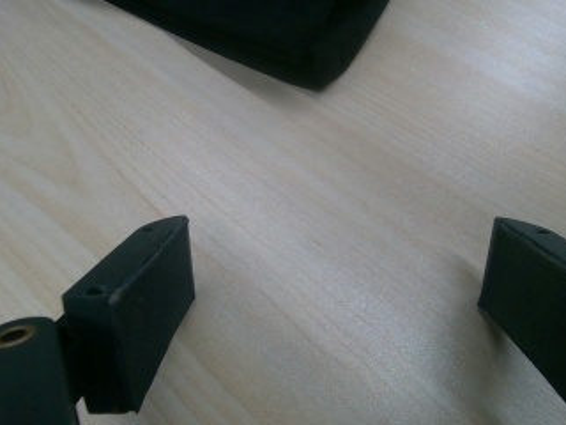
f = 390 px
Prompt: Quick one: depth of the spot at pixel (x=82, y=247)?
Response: 0.12 m

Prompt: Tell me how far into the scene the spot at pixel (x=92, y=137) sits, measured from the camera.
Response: 0.14 m

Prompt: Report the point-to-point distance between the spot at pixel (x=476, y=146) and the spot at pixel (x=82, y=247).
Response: 0.13 m

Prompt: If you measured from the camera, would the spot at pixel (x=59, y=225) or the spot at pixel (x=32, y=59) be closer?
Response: the spot at pixel (x=59, y=225)

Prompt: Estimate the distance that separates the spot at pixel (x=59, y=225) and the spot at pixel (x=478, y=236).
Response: 0.13 m

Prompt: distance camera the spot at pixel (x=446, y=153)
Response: 0.13 m

